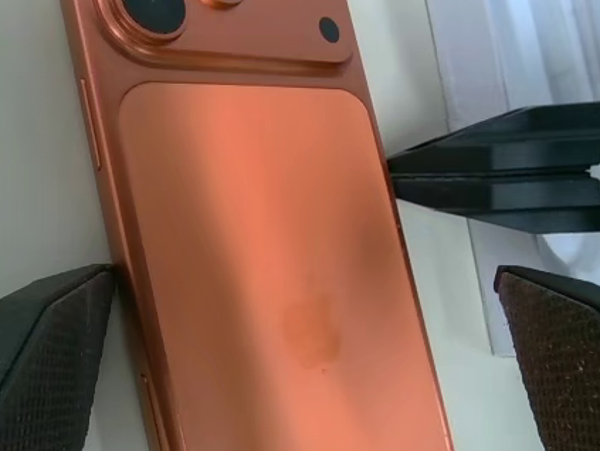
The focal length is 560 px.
[request] What's the camera's distance to the spot at <275, 342>? Measure in centimeters. Leave out the unit.
[reply] 10.4
[request] What's the camera's distance to the spot at <375, 177>? Measure in centimeters. Leave out the unit.
[reply] 13.4
[request] What's the camera's distance to the spot at <382, 190>? Measure in centimeters. Leave out the unit.
[reply] 13.5
